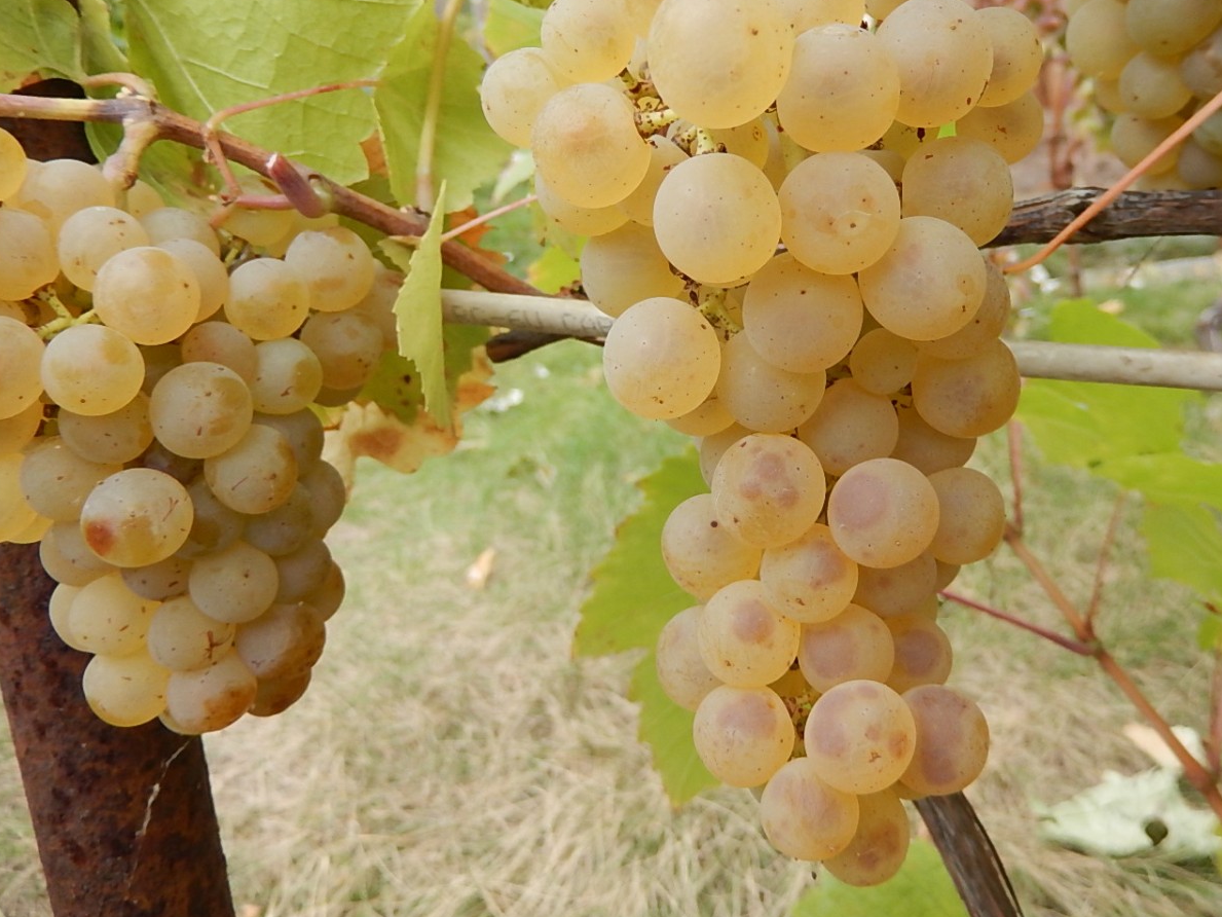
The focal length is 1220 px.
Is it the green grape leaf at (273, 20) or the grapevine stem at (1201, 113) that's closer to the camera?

Pretty sure it's the grapevine stem.

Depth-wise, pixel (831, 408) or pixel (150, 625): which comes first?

Pixel (831, 408), by the look of it.

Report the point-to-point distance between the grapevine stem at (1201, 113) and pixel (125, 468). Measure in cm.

15.6 cm or so.

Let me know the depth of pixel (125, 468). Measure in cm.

Maybe 17.3 cm.

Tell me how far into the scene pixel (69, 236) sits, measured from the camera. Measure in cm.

That's 16.7 cm.

